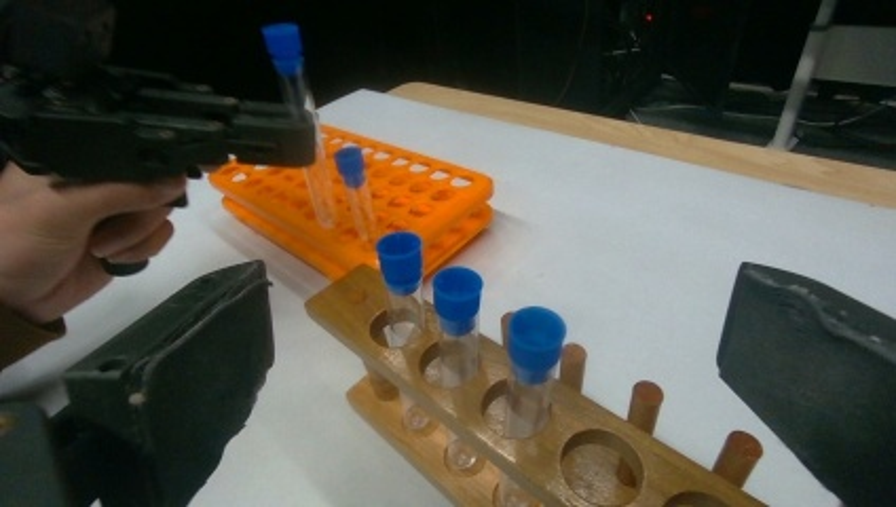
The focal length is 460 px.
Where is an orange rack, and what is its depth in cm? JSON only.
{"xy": [430, 195], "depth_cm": 33.4}
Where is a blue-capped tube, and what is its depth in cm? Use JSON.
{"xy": [282, 34], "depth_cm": 20.8}
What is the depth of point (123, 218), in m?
0.240
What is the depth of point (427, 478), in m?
0.216
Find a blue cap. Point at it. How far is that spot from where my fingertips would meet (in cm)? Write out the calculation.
Where the fingertips would meet: pixel (483, 279), depth ≈ 11.2 cm
Blue cap: pixel (400, 246), depth ≈ 16.5 cm
Forward = object depth − fingertip depth = 16.5 − 11.2 = 5.3 cm
Right of the fingertips ≈ -2.6 cm
Down from the fingertips ≈ -0.9 cm
Straight-line distance = √(forward² + right² + down²) = √(5.3² + (-2.6)² + (-0.9)²) = 6.0 cm
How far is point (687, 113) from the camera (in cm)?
185.5
